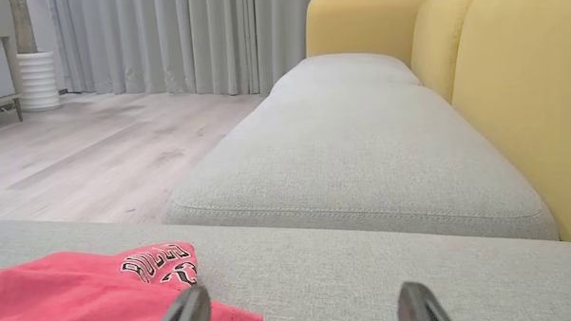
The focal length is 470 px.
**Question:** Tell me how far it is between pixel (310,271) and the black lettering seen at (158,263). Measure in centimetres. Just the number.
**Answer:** 11.7

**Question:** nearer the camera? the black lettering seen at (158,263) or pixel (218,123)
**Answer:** black lettering seen at (158,263)

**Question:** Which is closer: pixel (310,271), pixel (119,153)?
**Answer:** pixel (310,271)

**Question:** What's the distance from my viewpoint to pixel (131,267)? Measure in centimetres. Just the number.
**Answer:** 29.1

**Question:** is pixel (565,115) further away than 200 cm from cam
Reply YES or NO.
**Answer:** NO

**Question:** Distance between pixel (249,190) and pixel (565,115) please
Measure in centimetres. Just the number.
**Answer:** 47.0

